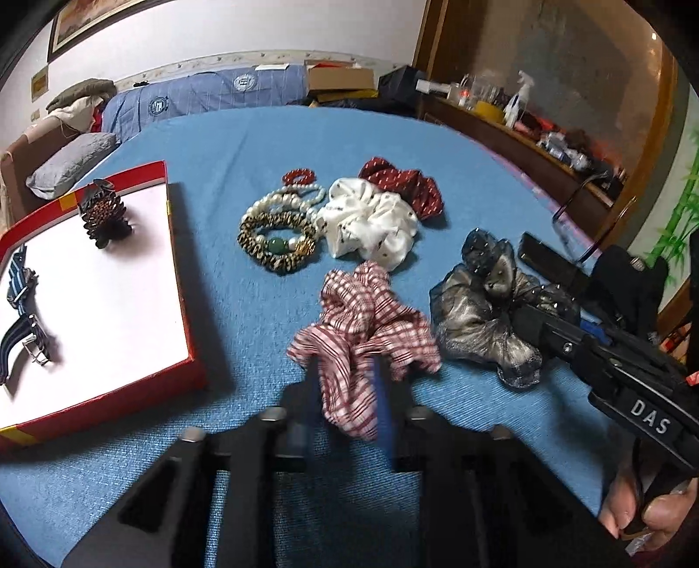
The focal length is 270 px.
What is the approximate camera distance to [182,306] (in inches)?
4.58

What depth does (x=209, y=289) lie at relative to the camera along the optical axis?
6.30 inches

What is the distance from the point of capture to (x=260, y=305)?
15.9 cm

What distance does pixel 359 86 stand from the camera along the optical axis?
111.7cm

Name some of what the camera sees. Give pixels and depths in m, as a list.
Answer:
- blue bedspread [245,144]: 0.336 m

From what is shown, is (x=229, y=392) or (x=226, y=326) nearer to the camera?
(x=229, y=392)

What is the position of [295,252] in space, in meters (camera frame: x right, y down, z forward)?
(-0.038, -0.029, 0.192)

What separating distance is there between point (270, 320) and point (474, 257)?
125 millimetres

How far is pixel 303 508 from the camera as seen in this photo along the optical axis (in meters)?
0.089

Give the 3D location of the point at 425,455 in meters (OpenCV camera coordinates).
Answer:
(0.021, 0.044, 0.061)

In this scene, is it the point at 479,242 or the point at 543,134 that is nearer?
the point at 479,242

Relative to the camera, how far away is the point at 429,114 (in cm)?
114.2

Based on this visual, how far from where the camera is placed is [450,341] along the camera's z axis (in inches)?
5.52

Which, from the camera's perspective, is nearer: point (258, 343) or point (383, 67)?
point (258, 343)

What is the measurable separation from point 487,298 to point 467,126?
3.342 ft

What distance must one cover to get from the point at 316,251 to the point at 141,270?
135mm

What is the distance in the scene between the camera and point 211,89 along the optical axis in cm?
113.1

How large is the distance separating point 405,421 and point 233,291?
132 millimetres
